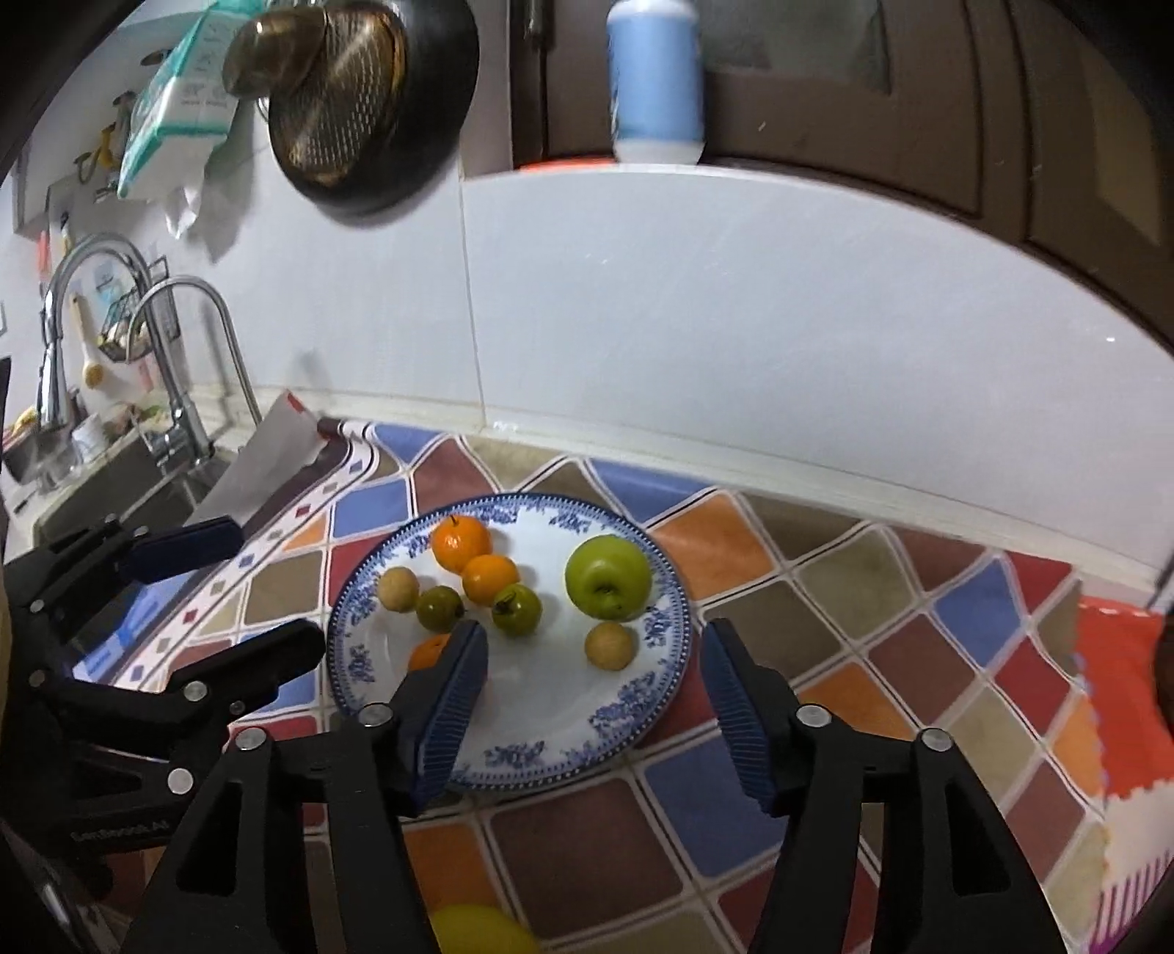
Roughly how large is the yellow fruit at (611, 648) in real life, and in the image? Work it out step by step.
Actual span ≈ 2.7 cm
Endpoints: (592, 628), (627, 664)
Span in pixels = √((627 − 592)² + (664 − 628)²) = 50 px
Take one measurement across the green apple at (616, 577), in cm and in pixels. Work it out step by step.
Actual span ≈ 4.9 cm
Endpoints: (564, 577), (651, 577)
Span in pixels = 651 − 564 = 87 px
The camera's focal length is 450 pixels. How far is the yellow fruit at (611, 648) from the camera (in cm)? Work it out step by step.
Depth = focal length × actual span ÷ span in pixels = 450 × 2.7 ÷ 50 = 24.3 cm
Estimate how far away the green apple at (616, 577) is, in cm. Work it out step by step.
Depth = focal length × actual span ÷ span in pixels = 450 × 4.9 ÷ 87 = 25.3 cm
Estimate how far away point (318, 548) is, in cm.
31.3
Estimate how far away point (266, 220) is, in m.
0.311
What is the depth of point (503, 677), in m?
0.229
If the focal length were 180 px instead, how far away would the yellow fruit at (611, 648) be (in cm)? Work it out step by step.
Depth = focal length × actual span ÷ span in pixels = 180 × 2.7 ÷ 50 = 9.7 cm
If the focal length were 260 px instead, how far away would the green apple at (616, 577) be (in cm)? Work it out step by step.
Depth = focal length × actual span ÷ span in pixels = 260 × 4.9 ÷ 87 = 14.6 cm
